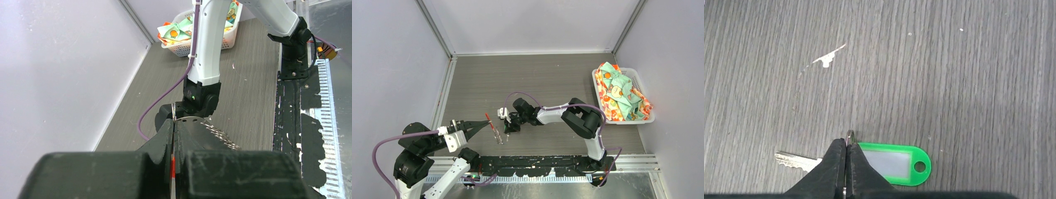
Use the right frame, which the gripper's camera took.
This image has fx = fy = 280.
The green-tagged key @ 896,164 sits 15.3 cm from the camera.
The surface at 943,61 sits 16.8 cm from the camera.
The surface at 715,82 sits 17.4 cm from the camera.
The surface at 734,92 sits 17.2 cm from the camera.
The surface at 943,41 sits 17.0 cm from the camera.
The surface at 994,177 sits 15.2 cm from the camera.
